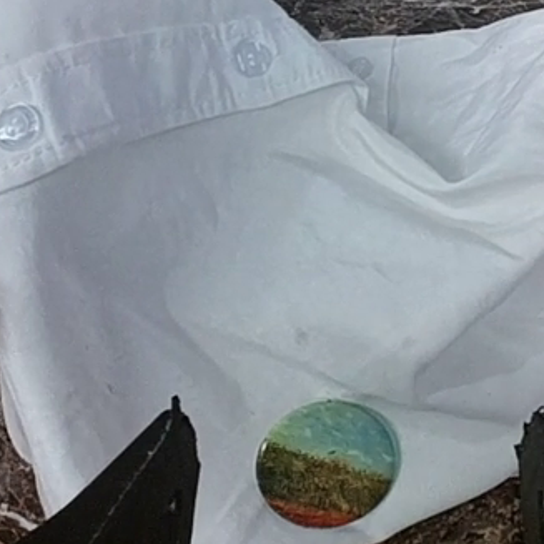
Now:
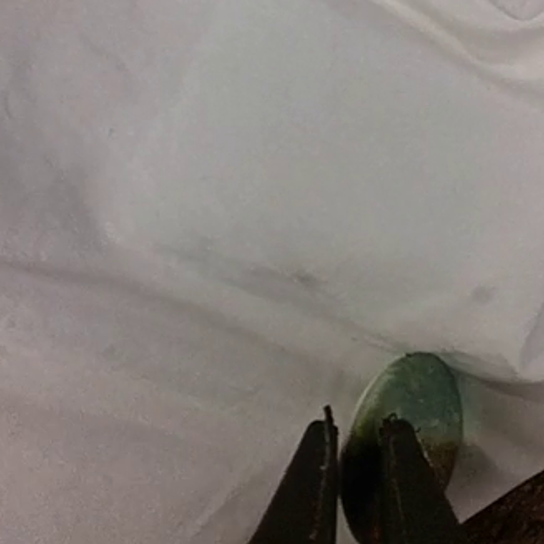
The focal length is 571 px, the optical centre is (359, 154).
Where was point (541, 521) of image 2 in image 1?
[476, 534]
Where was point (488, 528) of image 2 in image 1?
[437, 529]
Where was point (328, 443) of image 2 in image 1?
on the gripper
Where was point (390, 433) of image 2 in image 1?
on the gripper
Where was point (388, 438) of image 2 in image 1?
on the gripper
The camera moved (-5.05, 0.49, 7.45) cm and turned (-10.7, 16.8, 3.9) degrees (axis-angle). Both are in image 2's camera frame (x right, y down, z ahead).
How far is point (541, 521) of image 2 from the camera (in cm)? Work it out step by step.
In image 1: (476, 534)
Lens distortion: too large to triangulate
Depth ≈ 11.9 cm
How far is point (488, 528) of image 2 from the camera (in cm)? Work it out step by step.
In image 1: (437, 529)
Lens distortion: too large to triangulate
Depth ≈ 11.9 cm
